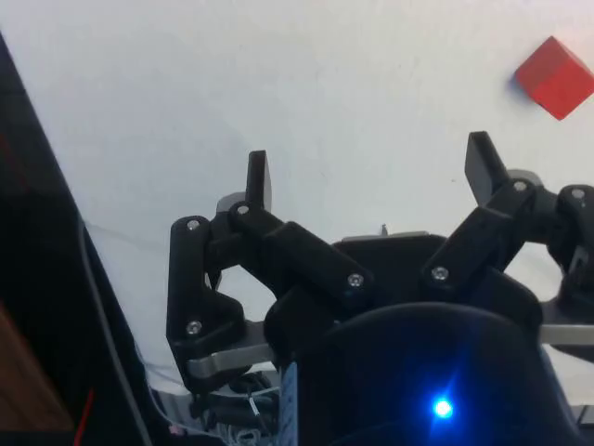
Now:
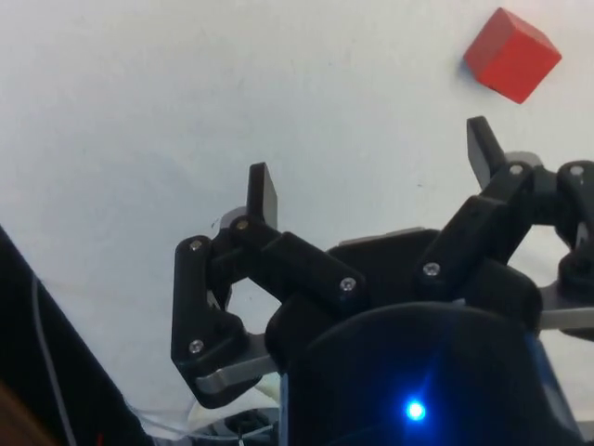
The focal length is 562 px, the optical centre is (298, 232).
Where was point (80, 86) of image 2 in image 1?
[173, 58]
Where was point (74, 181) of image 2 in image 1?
[145, 143]
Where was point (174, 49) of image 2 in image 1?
[266, 36]
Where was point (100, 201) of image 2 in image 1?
[165, 163]
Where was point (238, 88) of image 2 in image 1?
[315, 77]
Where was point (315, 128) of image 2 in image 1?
[373, 120]
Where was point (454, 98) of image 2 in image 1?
[498, 108]
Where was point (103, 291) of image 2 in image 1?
[146, 247]
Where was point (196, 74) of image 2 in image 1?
[280, 60]
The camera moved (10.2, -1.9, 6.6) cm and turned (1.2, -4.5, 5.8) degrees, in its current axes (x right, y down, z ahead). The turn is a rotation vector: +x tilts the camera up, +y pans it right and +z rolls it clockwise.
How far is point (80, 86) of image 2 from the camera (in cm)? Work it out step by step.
Match in image 1: (173, 58)
Lens distortion: small
With the camera's turn undone = (173, 58) rotated by (-1.2, 4.5, -5.8) degrees = (203, 84)
Shift in x = 203 - 80 = 123 px
Pixels from centre = 203 - 298 = -95 px
Depth = (focal length * move right - pixels from centre * move ahead) / shift = (562 * 10.2 - (-95) * 6.6) / 123 = (5732.4 - (-627)) / 123 = 6359.4 / 123 = 51.7 cm
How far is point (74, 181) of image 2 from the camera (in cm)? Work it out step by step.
Match in image 1: (145, 143)
Lens distortion: small
With the camera's turn undone = (145, 143) rotated by (-1.2, 4.5, -5.8) degrees = (184, 170)
Shift in x = 184 - 74 = 110 px
Pixels from centre = 184 - 298 = -114 px
Depth = (focal length * move right - pixels from centre * move ahead) / shift = (562 * 10.2 - (-114) * 6.6) / 110 = (5732.4 - (-752.4)) / 110 = 6484.8 / 110 = 59.0 cm
